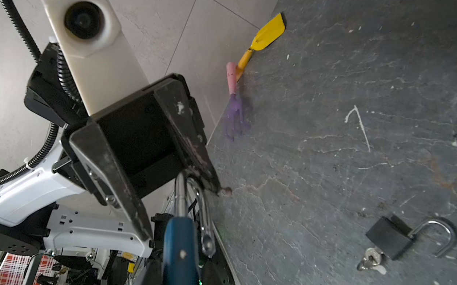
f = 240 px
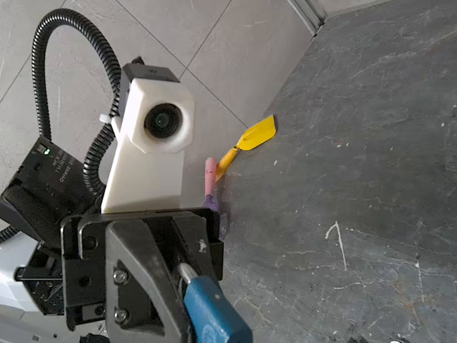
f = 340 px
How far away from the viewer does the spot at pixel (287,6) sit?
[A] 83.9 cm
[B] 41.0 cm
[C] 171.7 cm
A
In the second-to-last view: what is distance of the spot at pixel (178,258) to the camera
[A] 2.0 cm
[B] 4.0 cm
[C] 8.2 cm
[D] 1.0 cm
C
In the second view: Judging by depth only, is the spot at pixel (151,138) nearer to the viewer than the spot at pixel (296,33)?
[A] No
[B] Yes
B
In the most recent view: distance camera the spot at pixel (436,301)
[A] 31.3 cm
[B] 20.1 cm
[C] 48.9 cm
A
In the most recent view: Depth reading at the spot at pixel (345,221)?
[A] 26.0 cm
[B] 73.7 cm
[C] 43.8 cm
C
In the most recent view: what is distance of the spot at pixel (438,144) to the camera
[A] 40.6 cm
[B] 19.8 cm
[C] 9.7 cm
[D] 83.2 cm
A
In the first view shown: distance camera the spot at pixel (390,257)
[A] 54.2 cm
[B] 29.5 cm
B
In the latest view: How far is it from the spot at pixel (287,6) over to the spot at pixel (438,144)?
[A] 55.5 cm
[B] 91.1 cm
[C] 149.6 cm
A
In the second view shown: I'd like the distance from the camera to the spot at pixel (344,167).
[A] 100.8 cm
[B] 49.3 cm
B
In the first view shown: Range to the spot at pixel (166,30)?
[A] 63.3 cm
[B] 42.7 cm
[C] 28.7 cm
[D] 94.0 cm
A
